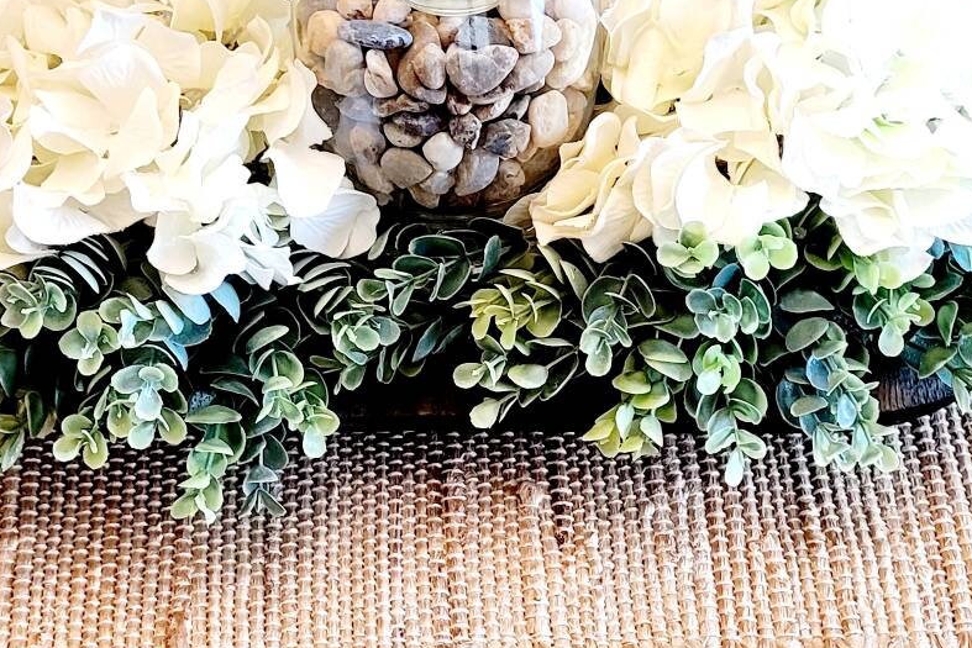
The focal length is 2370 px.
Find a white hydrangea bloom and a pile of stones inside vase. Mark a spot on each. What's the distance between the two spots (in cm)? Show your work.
White hydrangea bloom: pixel (808, 89), depth ≈ 83.5 cm
Pile of stones inside vase: pixel (445, 70), depth ≈ 82.4 cm
Difference in the image plane ≈ 12.8 cm
Depth difference = 83.5 - 82.4 = 1.1 cm
Straight-line distance = √(difference in the image plane² + depth difference²) = √(12.8² + 1.1²) = 12.8 cm
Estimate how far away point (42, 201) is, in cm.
81.7
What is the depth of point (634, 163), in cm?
82.4
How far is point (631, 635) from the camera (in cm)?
86.1
